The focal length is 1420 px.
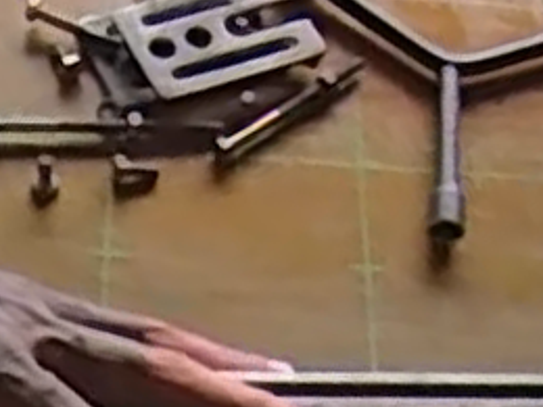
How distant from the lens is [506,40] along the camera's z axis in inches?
25.34

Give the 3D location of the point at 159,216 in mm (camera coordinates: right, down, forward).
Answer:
(-44, 5, 564)

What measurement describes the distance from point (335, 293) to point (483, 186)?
0.089 meters

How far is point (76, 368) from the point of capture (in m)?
0.464

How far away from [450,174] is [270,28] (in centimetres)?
10.1

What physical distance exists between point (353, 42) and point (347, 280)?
0.122m

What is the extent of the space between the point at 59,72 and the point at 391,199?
5.80 inches

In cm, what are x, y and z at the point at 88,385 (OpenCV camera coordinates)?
(-5.9, 5.8, 46.2)

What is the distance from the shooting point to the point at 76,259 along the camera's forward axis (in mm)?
543

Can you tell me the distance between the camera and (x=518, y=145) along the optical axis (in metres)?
0.610

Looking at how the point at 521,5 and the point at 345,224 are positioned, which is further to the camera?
the point at 521,5

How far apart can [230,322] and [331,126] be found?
10.7cm

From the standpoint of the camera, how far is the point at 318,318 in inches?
21.48

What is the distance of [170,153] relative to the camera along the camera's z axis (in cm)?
57.6

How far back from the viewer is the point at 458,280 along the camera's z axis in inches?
22.21

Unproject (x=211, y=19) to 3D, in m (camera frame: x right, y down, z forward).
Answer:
(-0.025, -0.078, 0.607)

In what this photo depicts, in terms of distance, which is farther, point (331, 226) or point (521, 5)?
point (521, 5)

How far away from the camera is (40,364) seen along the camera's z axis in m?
0.458

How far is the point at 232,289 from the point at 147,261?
0.034 meters

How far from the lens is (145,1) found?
24.16 inches

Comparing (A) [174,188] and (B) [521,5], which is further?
(B) [521,5]
